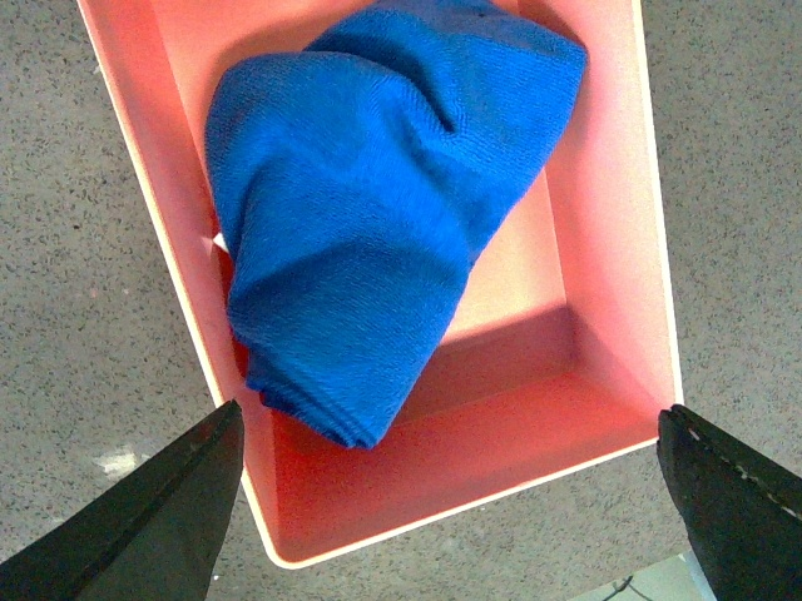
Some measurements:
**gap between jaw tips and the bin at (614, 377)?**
10.1in

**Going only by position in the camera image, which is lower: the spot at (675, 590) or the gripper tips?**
the spot at (675, 590)

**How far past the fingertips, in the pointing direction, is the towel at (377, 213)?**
6.3in

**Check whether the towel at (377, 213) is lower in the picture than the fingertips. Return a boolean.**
false

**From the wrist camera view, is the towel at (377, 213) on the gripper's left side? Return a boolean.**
true

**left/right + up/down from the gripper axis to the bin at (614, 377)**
5.1in to the right and 5.1in down

